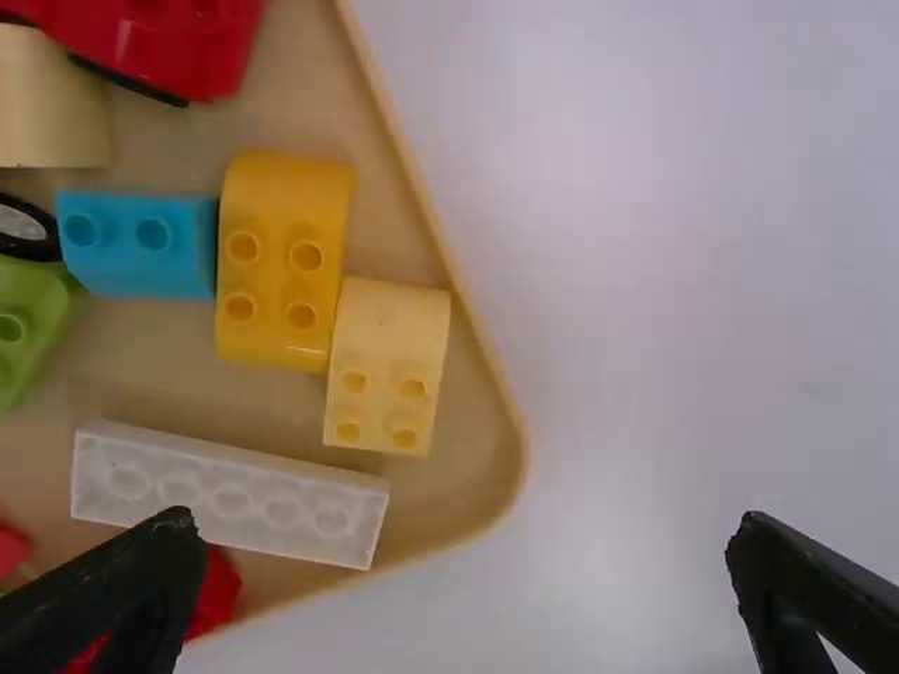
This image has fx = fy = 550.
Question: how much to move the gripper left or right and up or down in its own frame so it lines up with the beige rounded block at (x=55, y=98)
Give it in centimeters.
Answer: left by 10.1 centimeters, then up by 6.8 centimeters

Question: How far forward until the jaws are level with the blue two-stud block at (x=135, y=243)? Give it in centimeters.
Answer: 5.8 centimeters

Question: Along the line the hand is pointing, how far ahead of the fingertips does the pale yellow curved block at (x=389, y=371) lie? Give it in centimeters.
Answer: 6.5 centimeters

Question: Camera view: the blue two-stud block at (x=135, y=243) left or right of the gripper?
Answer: left

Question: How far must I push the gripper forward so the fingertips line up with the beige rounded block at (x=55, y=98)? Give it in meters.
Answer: 0.078 meters

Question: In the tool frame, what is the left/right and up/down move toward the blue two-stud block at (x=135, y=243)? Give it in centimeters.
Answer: left by 7.9 centimeters, then up by 3.6 centimeters

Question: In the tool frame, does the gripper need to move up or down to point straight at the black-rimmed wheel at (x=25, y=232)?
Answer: up

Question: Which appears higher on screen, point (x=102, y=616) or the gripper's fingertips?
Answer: the gripper's fingertips

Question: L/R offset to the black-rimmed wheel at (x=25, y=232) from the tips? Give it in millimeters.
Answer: left by 117 millimeters

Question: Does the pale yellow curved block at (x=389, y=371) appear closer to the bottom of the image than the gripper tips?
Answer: no

